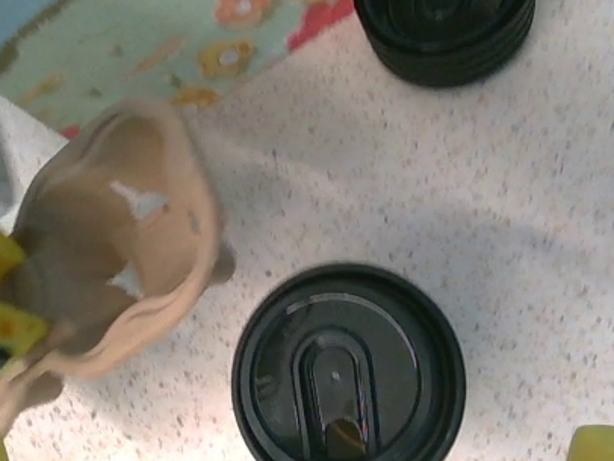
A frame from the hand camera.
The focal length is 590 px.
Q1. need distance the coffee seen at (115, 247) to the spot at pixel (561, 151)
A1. 231 millimeters

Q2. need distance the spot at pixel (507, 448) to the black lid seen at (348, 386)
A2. 117 millimeters

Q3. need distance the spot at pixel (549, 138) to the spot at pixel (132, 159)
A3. 213 millimeters

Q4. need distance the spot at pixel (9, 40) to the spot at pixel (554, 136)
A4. 278 millimeters

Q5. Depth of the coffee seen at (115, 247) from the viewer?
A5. 281 millimeters

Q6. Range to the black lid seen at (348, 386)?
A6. 209 millimeters

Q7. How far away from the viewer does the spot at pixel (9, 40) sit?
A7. 278 millimeters

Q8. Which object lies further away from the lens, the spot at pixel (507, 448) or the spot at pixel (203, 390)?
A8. the spot at pixel (203, 390)

